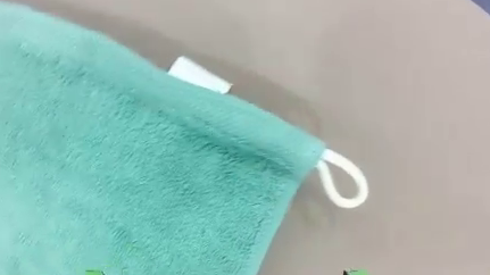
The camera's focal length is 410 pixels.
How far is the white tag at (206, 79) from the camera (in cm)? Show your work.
Physical size ≈ 3.2 cm
Endpoints: (173, 63), (229, 91)
Size in pixels = √((229 - 173)² + (91 - 63)²) = 63 px
Depth = focal length · physical size / size in pixels = 410 · 3.2 / 63 = 20.8 cm
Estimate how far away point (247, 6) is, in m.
0.204
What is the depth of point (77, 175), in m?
0.217
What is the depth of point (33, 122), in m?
0.212
